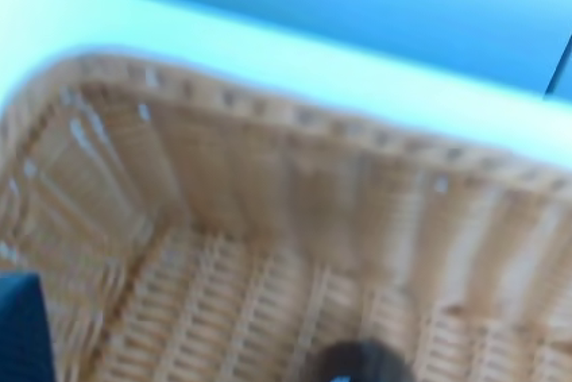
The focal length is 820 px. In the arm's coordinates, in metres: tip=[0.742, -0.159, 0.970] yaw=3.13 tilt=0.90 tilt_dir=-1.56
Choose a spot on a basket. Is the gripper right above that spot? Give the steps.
Basket: at (216, 228)
Where the gripper would land: below the image
Offset right in the image ≈ -0.061 m
Offset up in the image ≈ 0.096 m
Image right, in the arm's axes = (cos(yaw), sin(yaw)) = (cos(3.13), sin(3.13)) = (-1.000, 0.012)
Image up, in the arm's axes = (-sin(yaw), cos(yaw)) = (-0.012, -1.000)
Move = offset right × image right + offset up × image up = -0.061 × (-1.000, 0.012) + 0.096 × (-0.012, -1.000) = (0.060, -0.097) m
New position = tip + move = (0.742, -0.159) + (0.060, -0.097) = (0.802, -0.256) m
Length of the move = √(0.060² + (-0.097)²) = 0.114 m
Lined up (within 0.02 m)? 0.114 ≥ 0.02, so no
